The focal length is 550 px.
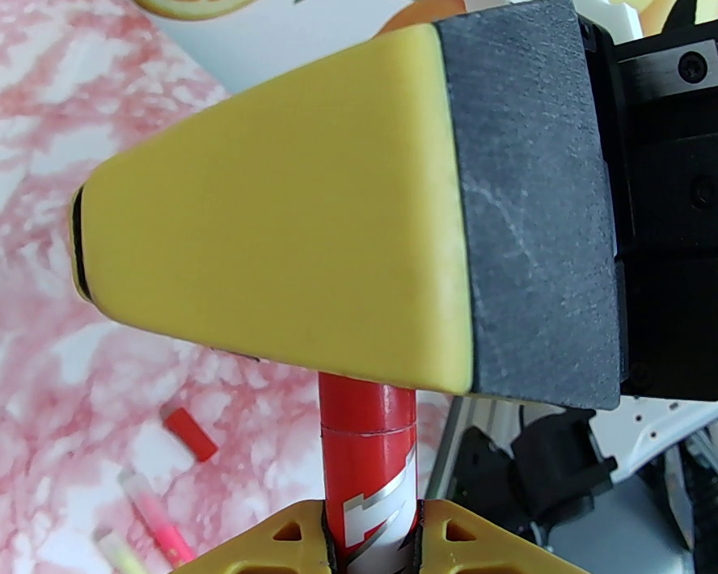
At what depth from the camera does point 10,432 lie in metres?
0.26

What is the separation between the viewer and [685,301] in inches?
3.09

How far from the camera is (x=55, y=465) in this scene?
0.27m

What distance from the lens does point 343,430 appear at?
0.07 metres

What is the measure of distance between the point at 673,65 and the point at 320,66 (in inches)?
2.76

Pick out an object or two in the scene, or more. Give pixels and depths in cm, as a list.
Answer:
- pen [373, 539]: 7.5 cm

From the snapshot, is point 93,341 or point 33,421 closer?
point 33,421

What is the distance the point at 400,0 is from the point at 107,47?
13.58 inches

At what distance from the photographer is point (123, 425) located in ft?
1.04

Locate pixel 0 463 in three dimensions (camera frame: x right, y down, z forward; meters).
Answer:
(-0.203, 0.103, 0.243)

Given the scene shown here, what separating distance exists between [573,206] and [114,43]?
0.63 meters

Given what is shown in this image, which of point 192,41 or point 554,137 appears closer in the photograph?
point 554,137

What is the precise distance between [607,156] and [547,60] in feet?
0.10

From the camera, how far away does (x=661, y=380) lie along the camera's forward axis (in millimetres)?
82

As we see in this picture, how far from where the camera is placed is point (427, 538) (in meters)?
0.08

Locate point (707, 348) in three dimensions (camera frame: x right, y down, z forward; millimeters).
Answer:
(57, 11, 76)

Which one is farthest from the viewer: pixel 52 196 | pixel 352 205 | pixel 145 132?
pixel 145 132

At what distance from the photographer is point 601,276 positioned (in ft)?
0.21
